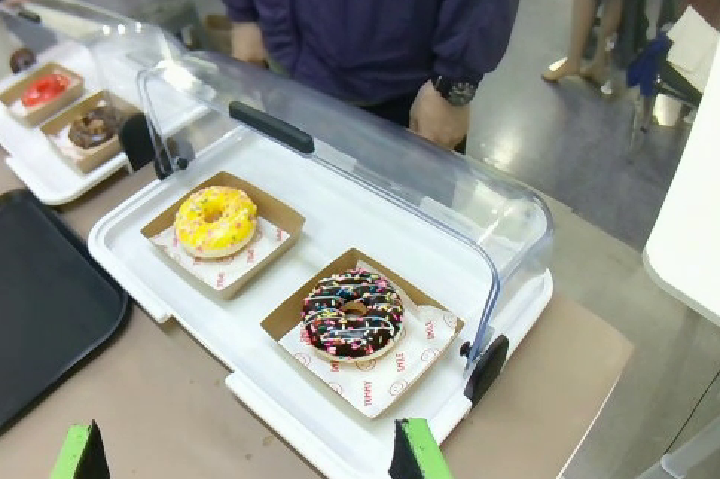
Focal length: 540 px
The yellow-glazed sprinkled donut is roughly 9.5 cm across.
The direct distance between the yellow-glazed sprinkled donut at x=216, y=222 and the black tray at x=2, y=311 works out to 28.5 cm.
